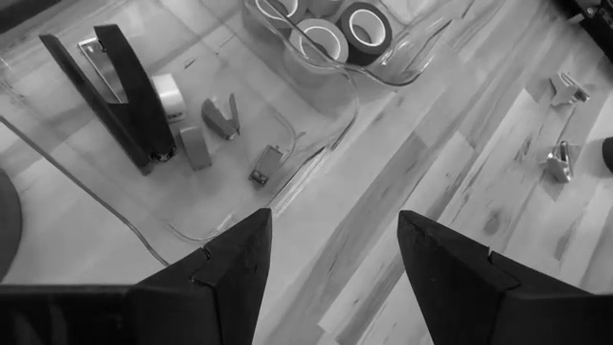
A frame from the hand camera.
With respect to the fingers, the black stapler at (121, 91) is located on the left.
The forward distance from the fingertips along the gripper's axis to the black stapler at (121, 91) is sixteen centimetres.
